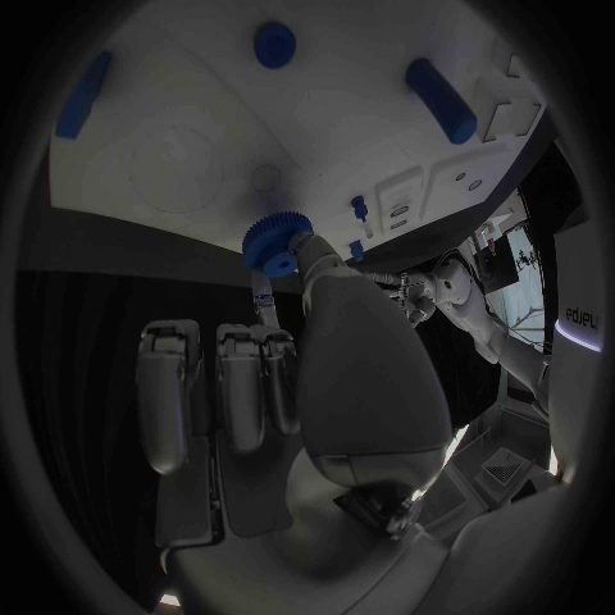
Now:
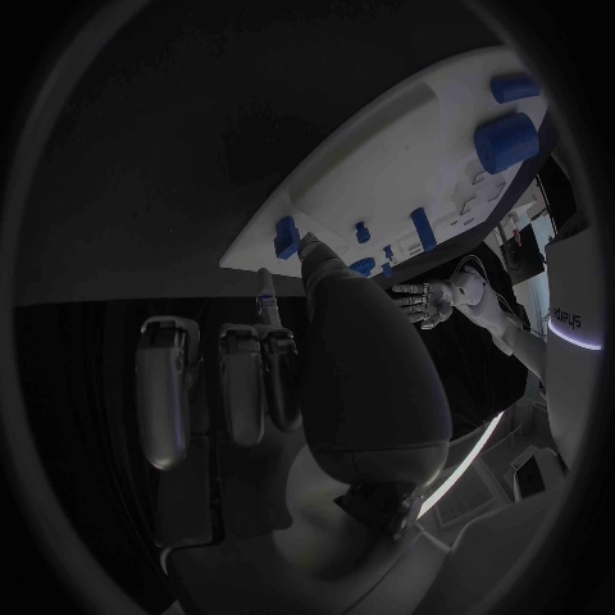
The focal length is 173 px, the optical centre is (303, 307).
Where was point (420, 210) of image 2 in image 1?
[429, 66]
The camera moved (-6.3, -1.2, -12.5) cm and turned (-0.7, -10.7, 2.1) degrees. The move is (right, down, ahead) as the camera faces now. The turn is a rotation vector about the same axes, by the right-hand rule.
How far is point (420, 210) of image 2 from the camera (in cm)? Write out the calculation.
In image 1: (429, 66)
Lens distortion: too large to triangulate
Depth ≈ 14.8 cm
